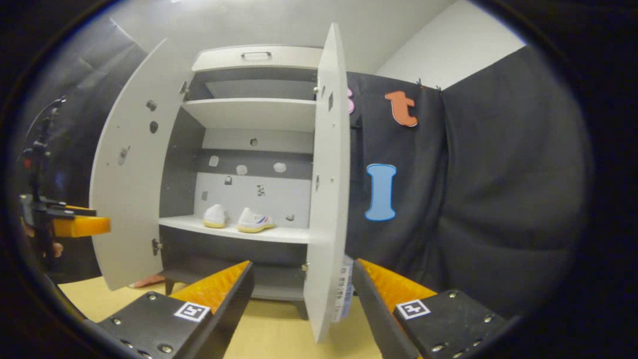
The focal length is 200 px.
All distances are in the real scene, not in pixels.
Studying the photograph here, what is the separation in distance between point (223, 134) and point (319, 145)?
0.552m

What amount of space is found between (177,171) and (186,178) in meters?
0.080

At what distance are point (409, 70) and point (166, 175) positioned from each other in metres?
2.096

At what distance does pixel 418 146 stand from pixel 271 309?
110.9 cm

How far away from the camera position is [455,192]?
83.9 centimetres

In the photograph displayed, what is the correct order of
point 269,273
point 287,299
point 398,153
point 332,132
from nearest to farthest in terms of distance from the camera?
point 332,132 < point 287,299 < point 269,273 < point 398,153

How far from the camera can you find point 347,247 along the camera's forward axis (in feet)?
2.873

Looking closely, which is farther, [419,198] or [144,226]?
[419,198]

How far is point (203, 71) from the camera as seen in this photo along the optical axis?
0.500 meters

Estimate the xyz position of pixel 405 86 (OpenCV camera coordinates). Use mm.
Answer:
(586, -695, 1029)

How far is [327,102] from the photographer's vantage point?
0.358 m

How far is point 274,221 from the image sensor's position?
29.20 inches

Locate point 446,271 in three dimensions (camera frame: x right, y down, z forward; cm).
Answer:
(72.2, 56.0, 75.6)

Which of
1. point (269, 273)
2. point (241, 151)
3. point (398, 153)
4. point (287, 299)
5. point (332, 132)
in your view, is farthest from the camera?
point (398, 153)

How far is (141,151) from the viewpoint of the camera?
0.323 metres

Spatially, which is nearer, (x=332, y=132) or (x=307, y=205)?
(x=332, y=132)

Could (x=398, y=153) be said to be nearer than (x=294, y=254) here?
No

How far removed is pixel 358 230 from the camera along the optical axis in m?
0.885

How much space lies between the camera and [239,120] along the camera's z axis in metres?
0.684

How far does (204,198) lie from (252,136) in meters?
0.375

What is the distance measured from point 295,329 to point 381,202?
73.1cm

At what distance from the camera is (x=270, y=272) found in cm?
61.5

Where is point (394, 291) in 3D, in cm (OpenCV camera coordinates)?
(4.8, 7.6, 9.0)
